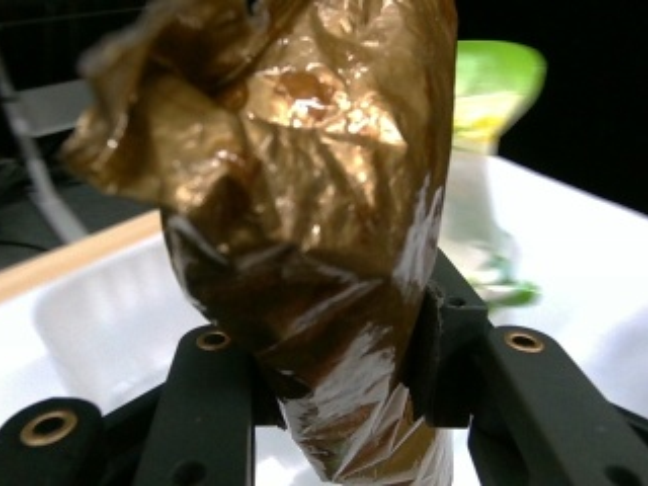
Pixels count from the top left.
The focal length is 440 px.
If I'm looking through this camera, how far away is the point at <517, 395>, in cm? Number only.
6.1

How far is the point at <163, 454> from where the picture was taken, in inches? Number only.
2.0

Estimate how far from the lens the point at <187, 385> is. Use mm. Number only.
63

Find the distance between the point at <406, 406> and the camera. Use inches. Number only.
3.4

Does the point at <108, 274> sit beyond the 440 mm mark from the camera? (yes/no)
no

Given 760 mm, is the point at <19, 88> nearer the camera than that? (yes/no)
no

